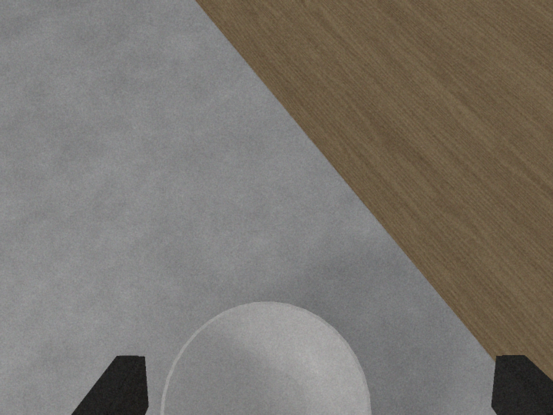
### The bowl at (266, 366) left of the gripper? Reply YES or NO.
YES

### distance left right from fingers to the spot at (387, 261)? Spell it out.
Right by eleven centimetres

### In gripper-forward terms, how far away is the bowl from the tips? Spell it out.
Thirty centimetres

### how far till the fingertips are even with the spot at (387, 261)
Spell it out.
Thirty-seven centimetres

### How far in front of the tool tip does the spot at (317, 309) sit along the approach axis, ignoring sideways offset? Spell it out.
Thirty-four centimetres

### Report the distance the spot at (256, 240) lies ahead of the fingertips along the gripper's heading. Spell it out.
Thirty-nine centimetres

